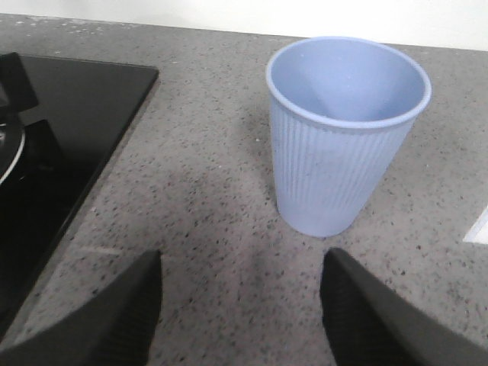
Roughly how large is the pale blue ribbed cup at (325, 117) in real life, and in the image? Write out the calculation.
Real size ≈ 10.8 cm
Edges: (276, 196), (373, 42)
Size in pixels = √((373 − 276)² + (196 − 42)²) = 182 px
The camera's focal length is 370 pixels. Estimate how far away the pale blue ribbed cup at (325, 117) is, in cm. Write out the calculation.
Distance = focal length × real size ÷ size in pixels = 370 × 10.8 ÷ 182 = 22.0 cm
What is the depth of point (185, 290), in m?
0.225
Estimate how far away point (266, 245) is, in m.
0.247
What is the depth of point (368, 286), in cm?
8.9
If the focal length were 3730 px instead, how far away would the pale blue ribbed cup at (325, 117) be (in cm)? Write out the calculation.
Distance = focal length × real size ÷ size in pixels = 3730 × 10.8 ÷ 182 = 221.3 cm
